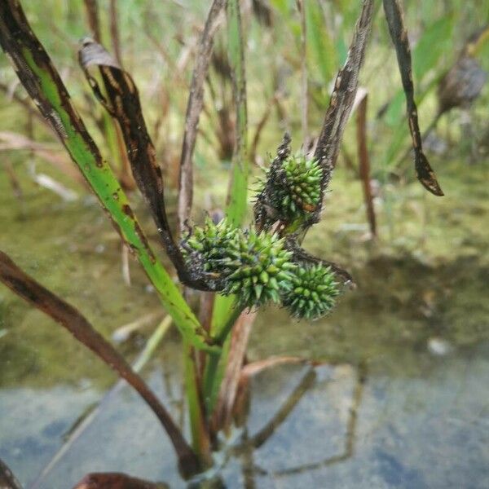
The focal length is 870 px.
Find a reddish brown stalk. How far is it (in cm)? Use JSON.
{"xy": [366, 162], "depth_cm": 38.9}
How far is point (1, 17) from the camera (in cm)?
20.9
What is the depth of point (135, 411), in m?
0.323
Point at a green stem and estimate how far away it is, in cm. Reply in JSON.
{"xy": [218, 361], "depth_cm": 27.8}
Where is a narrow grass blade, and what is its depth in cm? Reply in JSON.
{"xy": [134, 139], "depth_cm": 22.6}
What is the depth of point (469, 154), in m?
0.523
